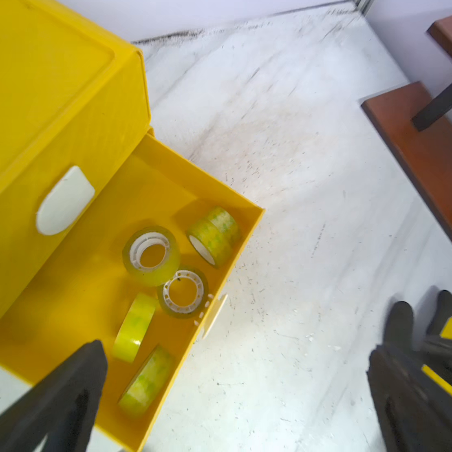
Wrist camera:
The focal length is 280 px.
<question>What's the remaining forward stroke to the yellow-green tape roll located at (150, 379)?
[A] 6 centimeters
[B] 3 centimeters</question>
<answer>[A] 6 centimeters</answer>
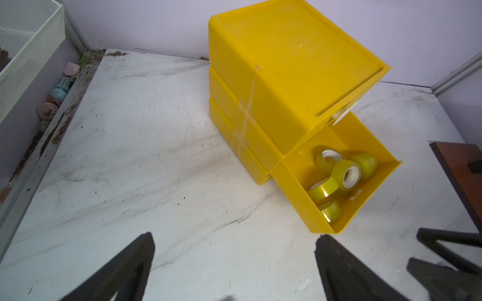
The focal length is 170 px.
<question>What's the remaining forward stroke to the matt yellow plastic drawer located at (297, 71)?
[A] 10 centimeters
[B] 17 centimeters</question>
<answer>[B] 17 centimeters</answer>
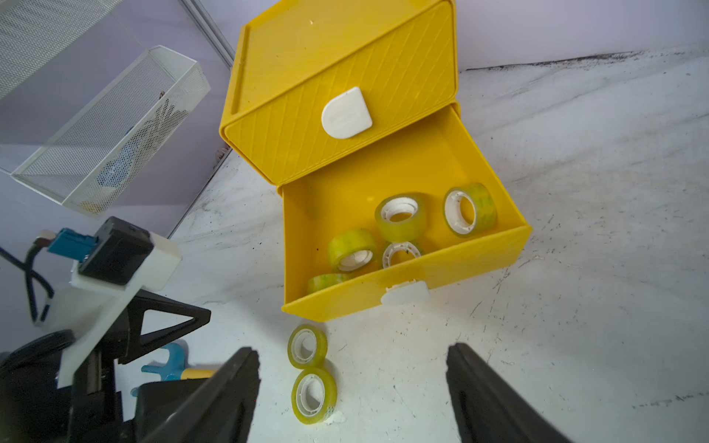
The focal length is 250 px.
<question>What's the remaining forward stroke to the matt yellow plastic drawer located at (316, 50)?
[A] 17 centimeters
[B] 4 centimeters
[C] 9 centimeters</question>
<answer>[A] 17 centimeters</answer>
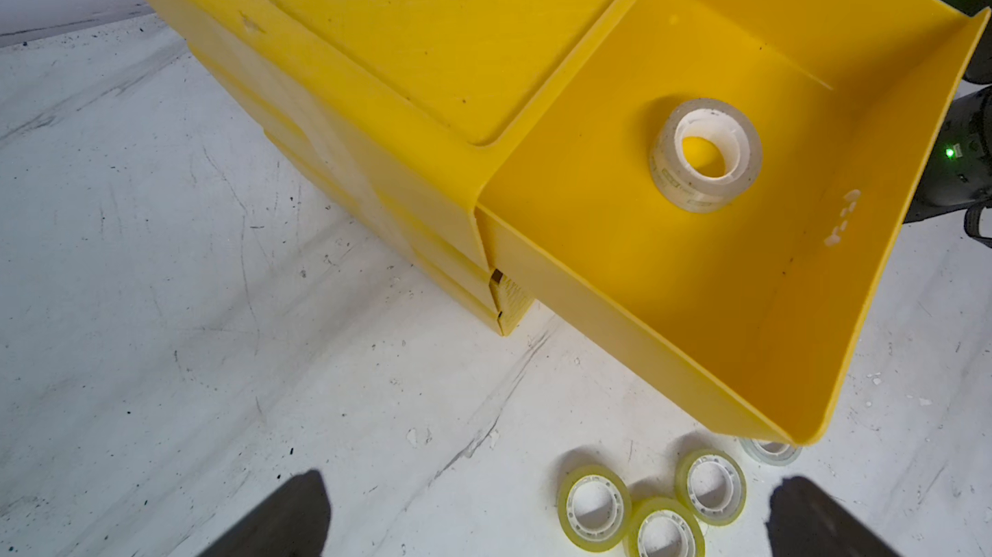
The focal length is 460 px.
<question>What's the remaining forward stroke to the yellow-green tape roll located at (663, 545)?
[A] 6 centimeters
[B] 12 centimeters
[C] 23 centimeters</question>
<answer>[B] 12 centimeters</answer>
